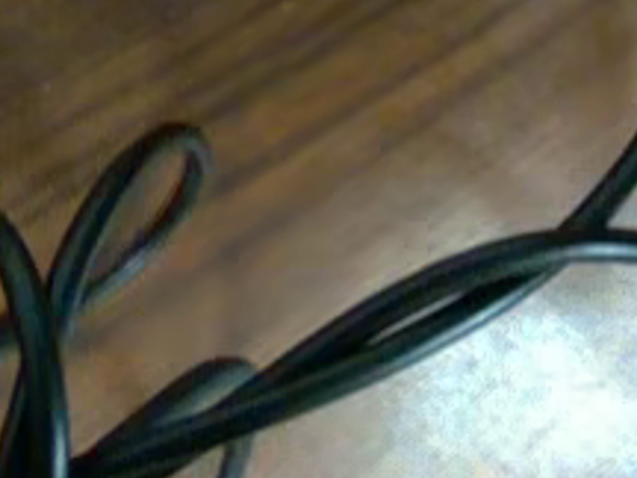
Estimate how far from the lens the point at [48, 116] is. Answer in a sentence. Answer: Relative to the camera, the point at [48, 116] sits at a depth of 14.0 centimeters.
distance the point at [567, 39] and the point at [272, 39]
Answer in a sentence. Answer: The distance of the point at [567, 39] from the point at [272, 39] is about 6.5 centimeters.
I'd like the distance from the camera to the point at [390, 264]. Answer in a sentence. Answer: From the viewpoint of this photo, the point at [390, 264] is 17.4 centimeters away.
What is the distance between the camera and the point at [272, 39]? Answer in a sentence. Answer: Along the camera's viewing axis, the point at [272, 39] is 16.0 centimeters out.
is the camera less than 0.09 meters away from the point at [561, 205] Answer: No.
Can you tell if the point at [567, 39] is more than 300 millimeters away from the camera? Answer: No.
